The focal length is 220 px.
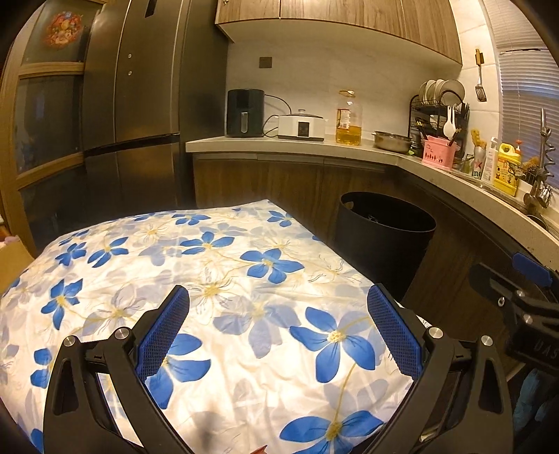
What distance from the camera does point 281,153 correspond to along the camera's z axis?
89.4cm

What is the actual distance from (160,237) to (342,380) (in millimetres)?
402

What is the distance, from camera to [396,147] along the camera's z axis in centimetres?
108.4

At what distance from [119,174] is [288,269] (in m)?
1.019

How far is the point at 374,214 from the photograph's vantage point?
1.719 ft

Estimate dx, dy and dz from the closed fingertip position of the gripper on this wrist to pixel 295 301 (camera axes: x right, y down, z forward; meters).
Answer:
(0.023, 0.061, 0.142)

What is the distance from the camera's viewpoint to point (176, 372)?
0.166 m

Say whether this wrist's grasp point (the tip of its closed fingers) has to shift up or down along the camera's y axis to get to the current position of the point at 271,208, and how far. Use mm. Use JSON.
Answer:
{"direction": "up", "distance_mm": 91}

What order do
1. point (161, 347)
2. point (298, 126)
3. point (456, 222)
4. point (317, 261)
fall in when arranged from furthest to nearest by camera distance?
1. point (298, 126)
2. point (456, 222)
3. point (317, 261)
4. point (161, 347)

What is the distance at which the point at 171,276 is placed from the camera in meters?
0.293

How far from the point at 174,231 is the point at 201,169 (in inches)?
24.25

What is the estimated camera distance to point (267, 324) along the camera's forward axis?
23.8cm

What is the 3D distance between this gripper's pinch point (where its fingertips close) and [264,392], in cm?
12.7

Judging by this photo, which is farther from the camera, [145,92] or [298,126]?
[298,126]

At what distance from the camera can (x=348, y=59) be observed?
3.500 feet

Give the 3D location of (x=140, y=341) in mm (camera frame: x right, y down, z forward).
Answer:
(-52, 43, 61)

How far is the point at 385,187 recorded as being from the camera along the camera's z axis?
0.908m

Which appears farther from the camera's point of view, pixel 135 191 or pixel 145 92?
pixel 135 191

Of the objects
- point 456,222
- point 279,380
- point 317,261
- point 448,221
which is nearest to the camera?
point 279,380

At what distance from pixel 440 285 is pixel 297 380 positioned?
22.79 inches

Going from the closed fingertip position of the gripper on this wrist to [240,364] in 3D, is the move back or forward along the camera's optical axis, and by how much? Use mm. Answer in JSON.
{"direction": "forward", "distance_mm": 59}

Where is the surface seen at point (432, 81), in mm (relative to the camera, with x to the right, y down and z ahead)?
(913, -869, 799)

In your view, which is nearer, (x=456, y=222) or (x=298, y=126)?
(x=456, y=222)

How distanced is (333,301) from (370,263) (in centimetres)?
13.6

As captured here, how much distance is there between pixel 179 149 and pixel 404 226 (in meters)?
0.909

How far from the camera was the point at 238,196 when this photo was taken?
997mm

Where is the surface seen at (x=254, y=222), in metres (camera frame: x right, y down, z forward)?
(-0.057, -0.014, 0.513)
